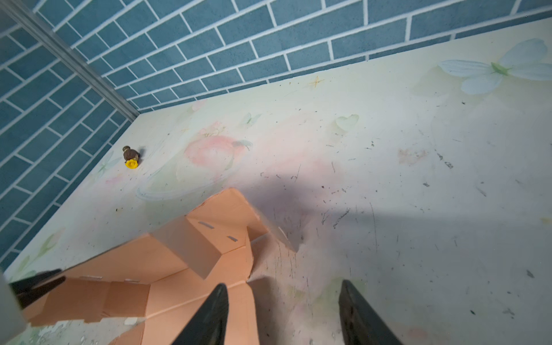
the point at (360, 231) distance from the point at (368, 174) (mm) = 69
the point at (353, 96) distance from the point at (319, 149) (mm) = 114
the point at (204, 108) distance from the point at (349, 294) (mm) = 538
